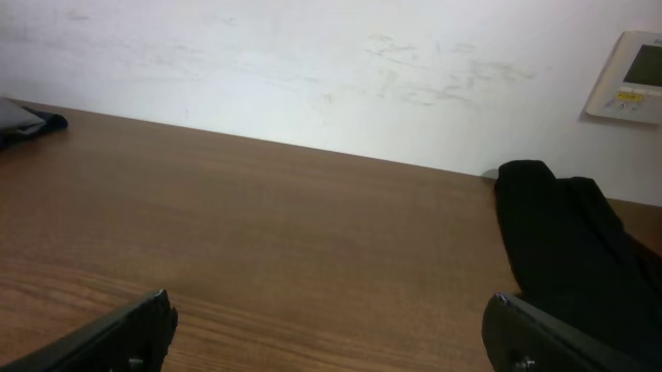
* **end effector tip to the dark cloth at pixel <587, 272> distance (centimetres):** 43.6
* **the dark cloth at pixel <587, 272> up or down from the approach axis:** down
